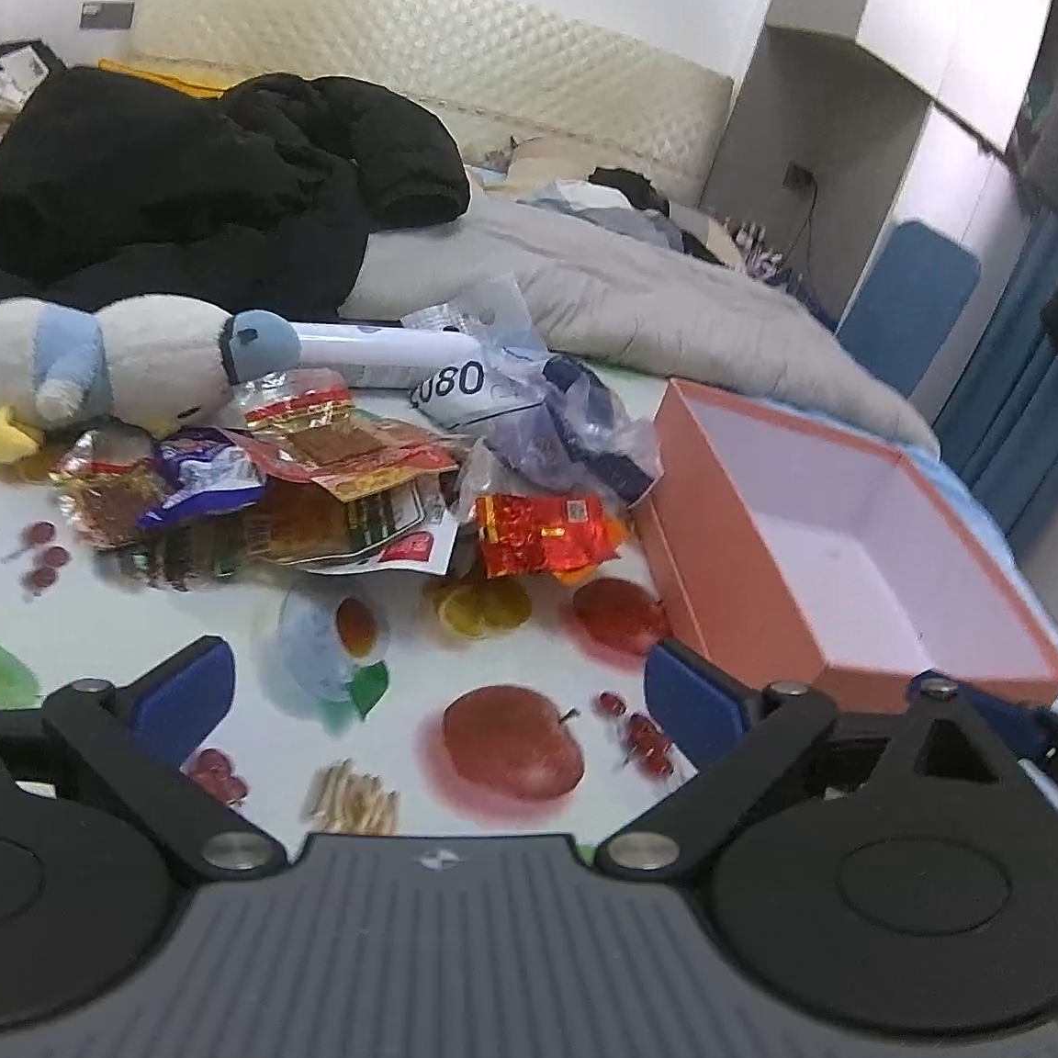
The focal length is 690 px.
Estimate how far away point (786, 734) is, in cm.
8.0
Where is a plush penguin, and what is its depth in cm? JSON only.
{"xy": [113, 369], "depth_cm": 45.1}
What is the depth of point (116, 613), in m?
0.375
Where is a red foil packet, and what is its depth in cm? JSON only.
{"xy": [539, 534], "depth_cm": 45.2}
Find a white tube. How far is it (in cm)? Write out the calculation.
Location: (380, 351)
Opposite edges: (385, 388), (387, 327)
Span in the image = sqrt((387 - 385)**2 + (388 - 327)**2) = 61 px
Real span ~ 5.8 cm
Depth = focal length * real span / span in the image = 690 * 5.8 / 61 = 65.6 cm
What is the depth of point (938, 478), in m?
0.878
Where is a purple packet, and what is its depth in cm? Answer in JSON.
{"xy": [206, 480], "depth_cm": 42.9}
